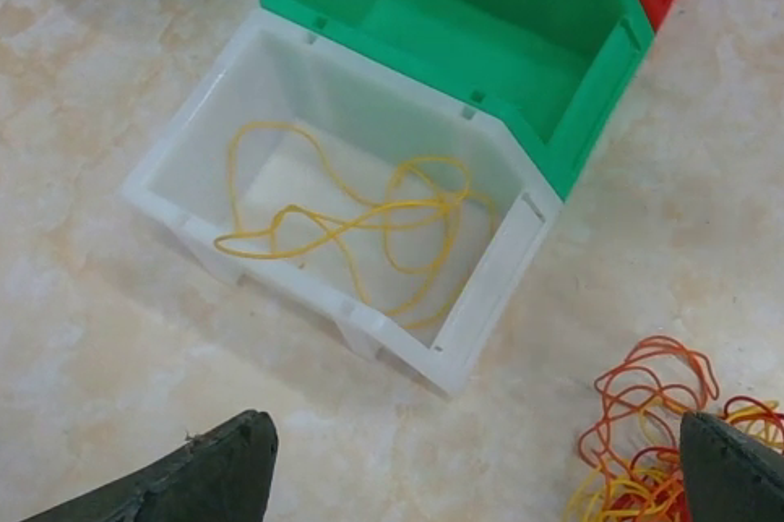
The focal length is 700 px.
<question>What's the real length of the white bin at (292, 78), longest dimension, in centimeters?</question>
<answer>That's around 18.3 cm.</answer>
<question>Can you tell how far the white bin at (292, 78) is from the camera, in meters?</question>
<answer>Estimated at 0.372 m.</answer>
